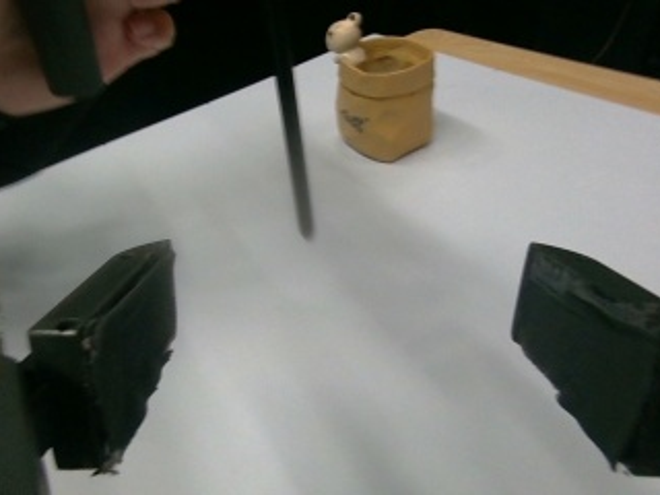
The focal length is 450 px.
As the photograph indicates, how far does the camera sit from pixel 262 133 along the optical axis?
444mm

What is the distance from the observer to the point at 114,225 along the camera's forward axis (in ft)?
1.19

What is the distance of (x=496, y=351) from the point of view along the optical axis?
9.34 inches

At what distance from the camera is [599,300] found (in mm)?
76

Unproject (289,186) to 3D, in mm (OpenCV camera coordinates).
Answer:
(-34, -50, 370)

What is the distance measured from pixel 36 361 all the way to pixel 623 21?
5.321ft

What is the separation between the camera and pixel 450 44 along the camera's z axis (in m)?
0.58

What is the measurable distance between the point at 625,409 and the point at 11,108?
0.24 meters

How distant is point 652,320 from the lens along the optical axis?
6.7 centimetres

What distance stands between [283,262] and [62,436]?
0.24 metres

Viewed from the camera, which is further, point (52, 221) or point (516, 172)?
point (52, 221)

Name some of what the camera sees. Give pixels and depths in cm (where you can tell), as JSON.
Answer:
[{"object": "tan holder", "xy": [386, 100], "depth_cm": 33.6}, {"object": "pen", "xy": [291, 155]}]

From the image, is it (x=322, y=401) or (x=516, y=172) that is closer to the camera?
(x=322, y=401)

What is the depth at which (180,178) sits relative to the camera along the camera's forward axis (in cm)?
40.3

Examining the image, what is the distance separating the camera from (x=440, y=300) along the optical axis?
0.873ft

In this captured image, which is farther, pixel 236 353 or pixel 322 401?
pixel 236 353

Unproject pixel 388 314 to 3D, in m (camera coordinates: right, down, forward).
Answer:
(0.034, 0.039, 0.263)

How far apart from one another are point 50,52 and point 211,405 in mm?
181
